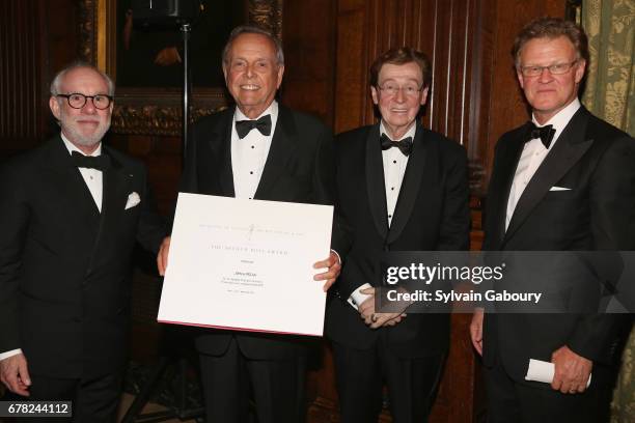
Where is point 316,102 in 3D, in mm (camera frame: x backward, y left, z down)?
(-3834, 3, -694)

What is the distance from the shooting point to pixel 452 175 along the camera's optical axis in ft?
9.14

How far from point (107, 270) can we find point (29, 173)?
515 mm

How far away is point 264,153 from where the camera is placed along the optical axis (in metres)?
2.63

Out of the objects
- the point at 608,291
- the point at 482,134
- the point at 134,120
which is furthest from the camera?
the point at 134,120

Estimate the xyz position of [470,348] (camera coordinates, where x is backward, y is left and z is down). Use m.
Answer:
(-3.38, -0.85, 0.77)

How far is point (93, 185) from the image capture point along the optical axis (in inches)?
106

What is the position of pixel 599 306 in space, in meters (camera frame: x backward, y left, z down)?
(-2.26, -1.05, 0.35)

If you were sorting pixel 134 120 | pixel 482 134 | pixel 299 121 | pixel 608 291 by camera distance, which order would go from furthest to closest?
pixel 134 120 > pixel 482 134 > pixel 299 121 > pixel 608 291

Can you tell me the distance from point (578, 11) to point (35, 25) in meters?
4.26

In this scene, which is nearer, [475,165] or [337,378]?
[337,378]

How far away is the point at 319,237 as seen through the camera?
2359 mm

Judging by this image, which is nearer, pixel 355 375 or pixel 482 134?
pixel 355 375

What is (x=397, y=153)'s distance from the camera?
284cm

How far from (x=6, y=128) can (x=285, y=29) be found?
9.89 feet

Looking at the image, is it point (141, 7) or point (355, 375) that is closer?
point (355, 375)

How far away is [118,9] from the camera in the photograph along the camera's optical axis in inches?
185

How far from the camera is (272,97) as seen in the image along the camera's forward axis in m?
2.70

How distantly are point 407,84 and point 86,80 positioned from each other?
1.43 meters

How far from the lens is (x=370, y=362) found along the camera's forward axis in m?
2.76

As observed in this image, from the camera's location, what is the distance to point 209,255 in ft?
7.81

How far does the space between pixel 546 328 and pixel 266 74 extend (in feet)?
5.13

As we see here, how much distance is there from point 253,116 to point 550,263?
1376 millimetres
